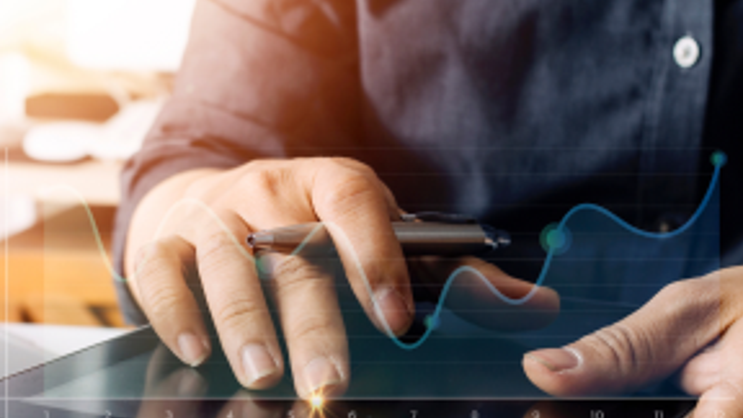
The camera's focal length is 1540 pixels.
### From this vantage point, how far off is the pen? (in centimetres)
46.8 cm.

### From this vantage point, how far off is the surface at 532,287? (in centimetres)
47.0 cm.

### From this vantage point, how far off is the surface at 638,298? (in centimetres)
47.3 cm.

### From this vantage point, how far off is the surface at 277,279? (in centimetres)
48.3 cm.

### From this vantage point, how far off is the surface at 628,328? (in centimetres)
46.5 cm.

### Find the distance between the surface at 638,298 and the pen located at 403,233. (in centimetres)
7.5 cm.

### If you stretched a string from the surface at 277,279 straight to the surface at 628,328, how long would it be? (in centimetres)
10.8 cm.

